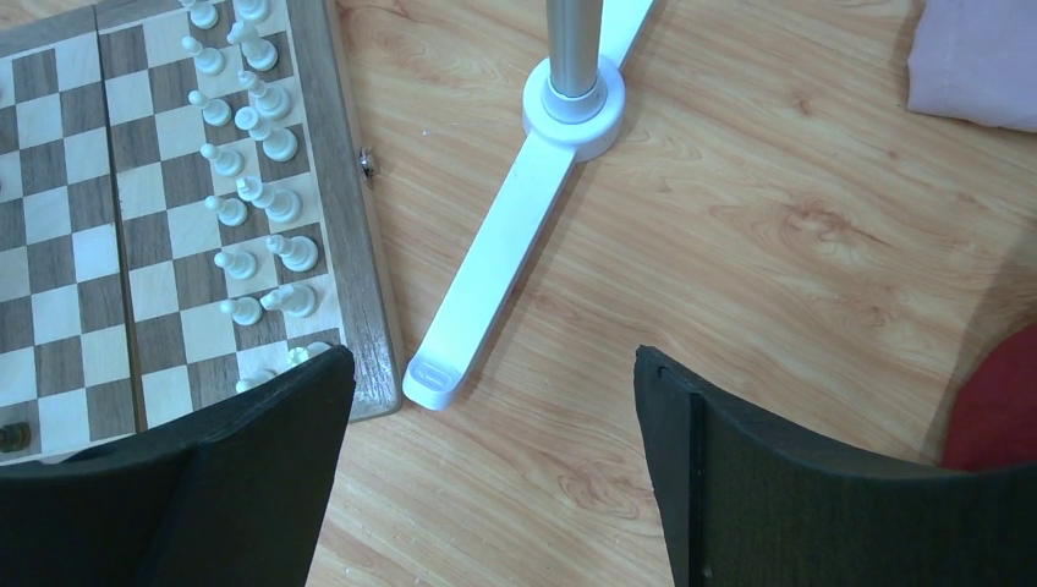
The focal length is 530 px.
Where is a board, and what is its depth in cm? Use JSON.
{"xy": [192, 351], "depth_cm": 29.3}
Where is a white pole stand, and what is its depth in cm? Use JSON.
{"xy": [574, 125], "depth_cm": 28.7}
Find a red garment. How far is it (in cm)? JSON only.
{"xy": [992, 431], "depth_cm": 25.8}
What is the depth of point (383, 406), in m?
0.281
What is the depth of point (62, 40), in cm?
32.8
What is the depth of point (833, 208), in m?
0.295
